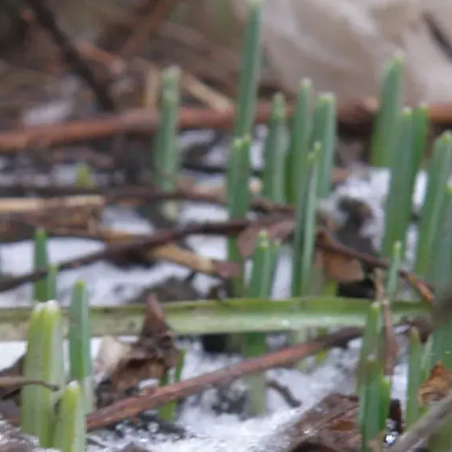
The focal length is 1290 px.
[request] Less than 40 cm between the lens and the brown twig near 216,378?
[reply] Yes.
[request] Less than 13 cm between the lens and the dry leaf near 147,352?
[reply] No.
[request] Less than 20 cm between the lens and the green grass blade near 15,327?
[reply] No.
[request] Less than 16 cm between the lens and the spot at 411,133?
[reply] No.
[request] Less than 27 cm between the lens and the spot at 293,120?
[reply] No.
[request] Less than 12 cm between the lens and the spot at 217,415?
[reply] No.
